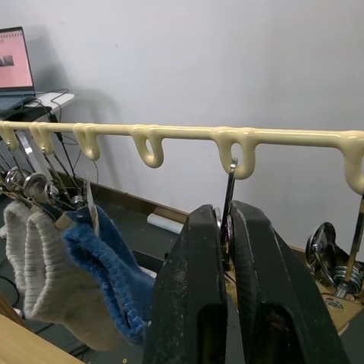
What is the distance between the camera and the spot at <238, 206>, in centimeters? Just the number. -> 9.5
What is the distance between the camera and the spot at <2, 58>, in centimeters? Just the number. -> 113.4
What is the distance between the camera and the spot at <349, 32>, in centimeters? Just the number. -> 65.6
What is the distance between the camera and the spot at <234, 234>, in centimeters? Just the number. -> 8.8
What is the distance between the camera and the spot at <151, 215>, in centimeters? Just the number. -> 131.4
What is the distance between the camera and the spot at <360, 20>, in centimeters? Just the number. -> 63.5
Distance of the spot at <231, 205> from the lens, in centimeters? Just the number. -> 10.0
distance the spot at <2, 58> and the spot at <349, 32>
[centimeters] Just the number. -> 117.5
